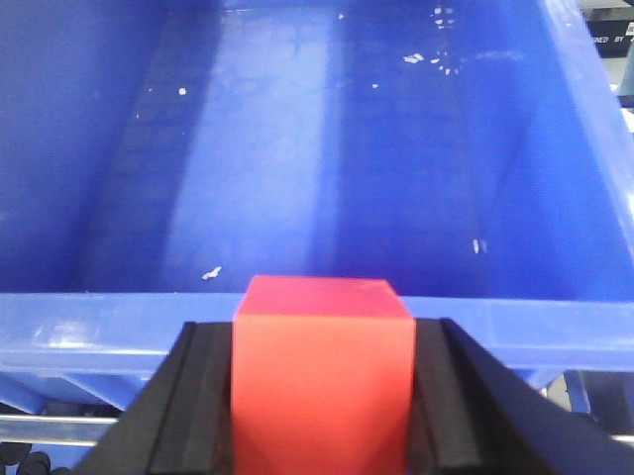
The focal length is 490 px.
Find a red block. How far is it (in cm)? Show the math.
Location: (322, 370)
Edge pixels: (231, 374), (411, 380)
Size in pixels = √((411 - 231)² + (380 - 374)²) = 180 px
Real size ≈ 3.3 cm
Distance from the camera = focal length × real size / size in pixels = 490 × 3.3 / 180 = 9.0 cm
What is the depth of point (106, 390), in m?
0.254
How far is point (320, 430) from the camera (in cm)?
9.2
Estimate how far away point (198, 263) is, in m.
0.381
